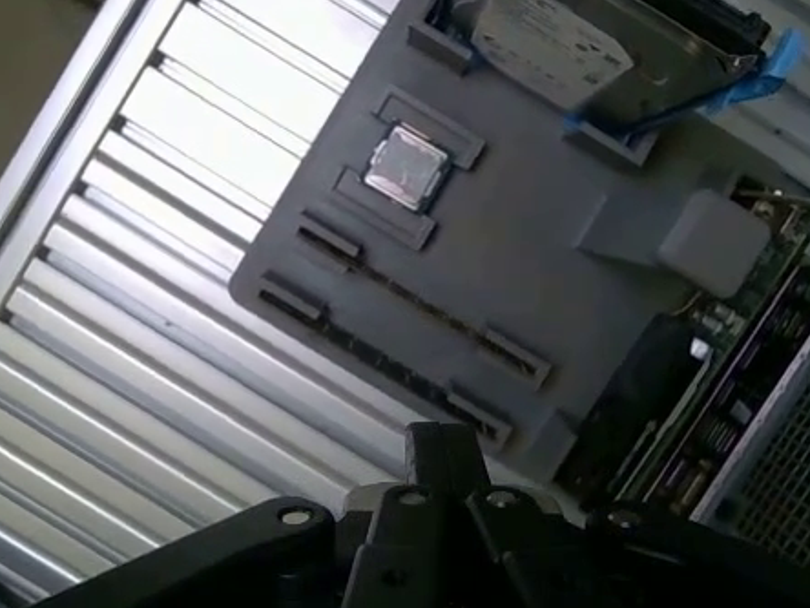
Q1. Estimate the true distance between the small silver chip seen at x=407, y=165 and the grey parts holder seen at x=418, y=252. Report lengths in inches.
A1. 1.8 inches.

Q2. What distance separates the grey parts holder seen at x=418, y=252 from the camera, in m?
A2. 0.369 meters.

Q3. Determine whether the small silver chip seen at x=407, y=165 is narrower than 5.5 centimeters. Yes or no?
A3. Yes.

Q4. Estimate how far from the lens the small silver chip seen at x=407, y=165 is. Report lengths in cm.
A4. 35.7 centimeters.

